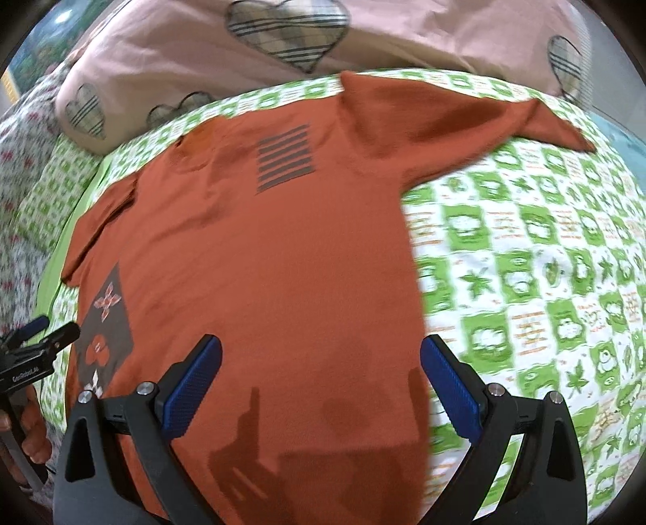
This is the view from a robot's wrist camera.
In the actual world, the green checked sheet near x=525, y=263 is how far from point x=448, y=450? A rough figure will do. 14 cm
What depth would a depth sensor at the camera report for the green checked sheet near x=525, y=263? A rough figure will do. 14 cm
How far from the orange sweater near x=263, y=263 is point x=240, y=419? A rough figure will do. 13 cm
Determine whether point x=448, y=450 is positioned farther from the camera than point x=371, y=202. no
